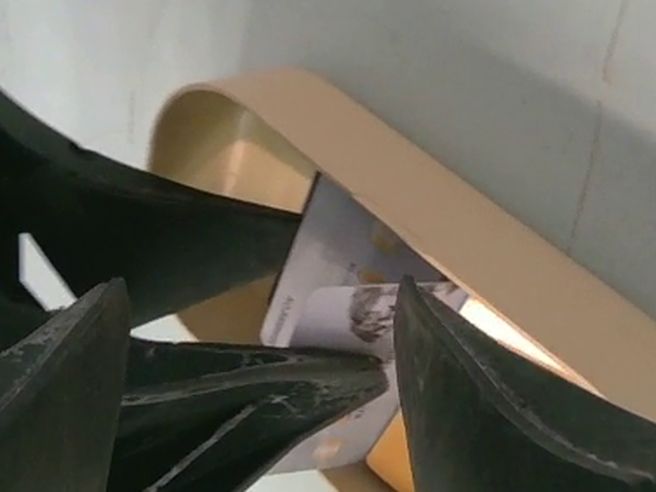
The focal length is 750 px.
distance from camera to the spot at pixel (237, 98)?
The camera is separated from the spot at pixel (237, 98) by 0.214 m.

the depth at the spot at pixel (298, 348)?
Measured from the camera, the spot at pixel (298, 348) is 0.194 m away.

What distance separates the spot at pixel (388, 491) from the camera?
Measured from the camera, the spot at pixel (388, 491) is 0.244 m away.

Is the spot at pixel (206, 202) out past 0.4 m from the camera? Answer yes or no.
No.

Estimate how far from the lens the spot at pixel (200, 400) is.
From the lens, the spot at pixel (200, 400) is about 0.174 m away.

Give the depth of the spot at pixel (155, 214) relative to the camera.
Relative to the camera, the spot at pixel (155, 214) sits at a depth of 0.216 m.

